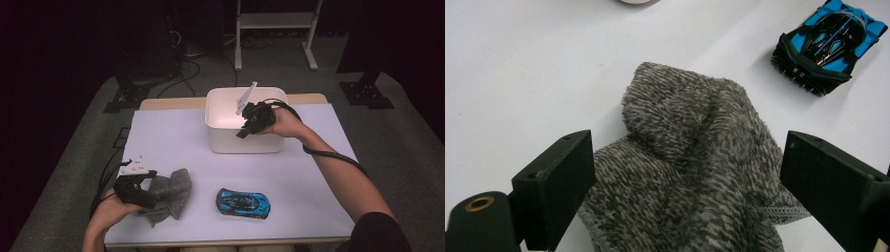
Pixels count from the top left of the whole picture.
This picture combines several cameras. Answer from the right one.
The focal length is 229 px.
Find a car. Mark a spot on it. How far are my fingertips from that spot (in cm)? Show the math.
Where the fingertips would meet: at (687, 141), depth: about 11.4 cm
Car: at (830, 44), depth: about 20.8 cm
Forward = object depth - fingertip depth = 20.8 - 11.4 = 9.4 cm
Right of the fingertips: about 14.1 cm
Down from the fingertips: about -8.3 cm
Total distance = sqrt(forward^2 + right^2 + down^2) = sqrt(9.4^2 + 14.1^2 + (-8.3)^2) = 18.9 cm
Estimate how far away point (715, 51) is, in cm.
23.7
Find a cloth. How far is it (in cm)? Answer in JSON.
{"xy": [692, 130], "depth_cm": 13.9}
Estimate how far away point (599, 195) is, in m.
0.121
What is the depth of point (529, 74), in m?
0.212
